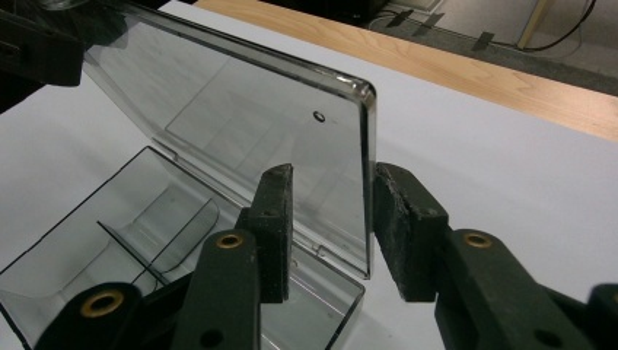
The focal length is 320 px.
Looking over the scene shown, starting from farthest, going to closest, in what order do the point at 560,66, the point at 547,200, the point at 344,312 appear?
the point at 560,66, the point at 547,200, the point at 344,312

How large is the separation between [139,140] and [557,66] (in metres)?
1.47

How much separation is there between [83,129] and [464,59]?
0.40m

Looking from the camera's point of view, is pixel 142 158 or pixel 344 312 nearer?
pixel 344 312

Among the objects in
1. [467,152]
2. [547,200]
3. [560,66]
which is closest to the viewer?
[547,200]

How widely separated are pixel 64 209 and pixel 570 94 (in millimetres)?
459

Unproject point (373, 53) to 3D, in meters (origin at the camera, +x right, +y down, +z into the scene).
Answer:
(0.074, -0.137, 0.357)

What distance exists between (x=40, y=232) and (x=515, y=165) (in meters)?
0.38

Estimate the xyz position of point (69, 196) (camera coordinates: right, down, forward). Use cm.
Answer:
(-20.8, 1.9, 27.3)

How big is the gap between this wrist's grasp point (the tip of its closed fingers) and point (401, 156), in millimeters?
155

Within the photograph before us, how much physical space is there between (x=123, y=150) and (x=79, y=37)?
15.2cm

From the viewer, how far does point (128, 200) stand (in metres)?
0.24

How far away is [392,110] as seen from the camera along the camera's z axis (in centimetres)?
28.1

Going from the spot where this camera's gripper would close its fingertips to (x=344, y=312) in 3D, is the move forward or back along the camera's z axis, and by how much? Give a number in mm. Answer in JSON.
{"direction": "forward", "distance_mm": 76}

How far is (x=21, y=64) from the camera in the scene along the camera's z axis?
5.36 inches

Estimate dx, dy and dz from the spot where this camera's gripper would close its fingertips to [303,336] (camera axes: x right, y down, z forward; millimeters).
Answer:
(-11, 88, 72)

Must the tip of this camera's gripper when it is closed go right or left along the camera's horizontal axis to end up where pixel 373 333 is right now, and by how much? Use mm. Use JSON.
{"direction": "right", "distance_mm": 29}

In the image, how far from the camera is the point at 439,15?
1.45m

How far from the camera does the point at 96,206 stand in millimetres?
215

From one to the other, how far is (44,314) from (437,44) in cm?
151.1

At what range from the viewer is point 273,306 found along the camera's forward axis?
7.76 inches

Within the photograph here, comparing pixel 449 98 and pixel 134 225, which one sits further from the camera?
pixel 449 98

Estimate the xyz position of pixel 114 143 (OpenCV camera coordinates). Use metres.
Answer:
(-0.187, -0.030, 0.304)

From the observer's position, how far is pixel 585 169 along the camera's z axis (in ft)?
0.73

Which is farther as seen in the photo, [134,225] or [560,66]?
[560,66]

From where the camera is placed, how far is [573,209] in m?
0.21

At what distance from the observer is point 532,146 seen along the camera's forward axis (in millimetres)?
240
